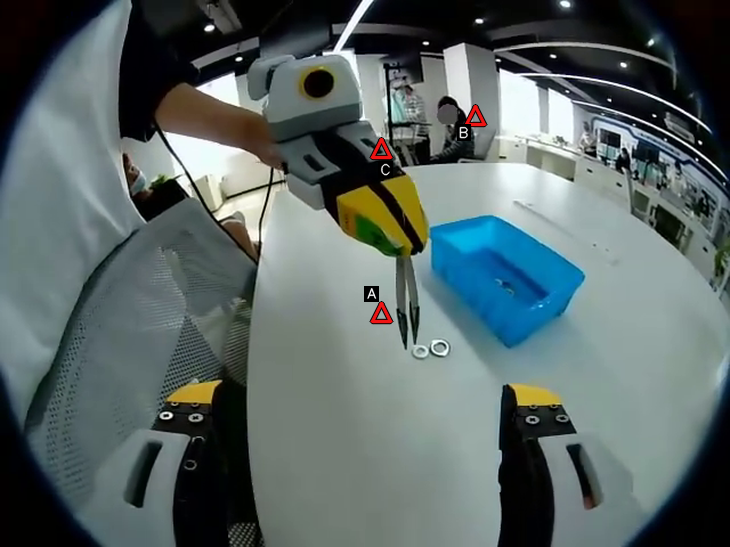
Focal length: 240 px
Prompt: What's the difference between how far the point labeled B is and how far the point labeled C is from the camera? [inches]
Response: about 113.2 inches

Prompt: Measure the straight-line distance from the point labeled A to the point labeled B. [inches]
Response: about 169.1 inches

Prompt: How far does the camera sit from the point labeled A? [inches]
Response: about 9.8 inches

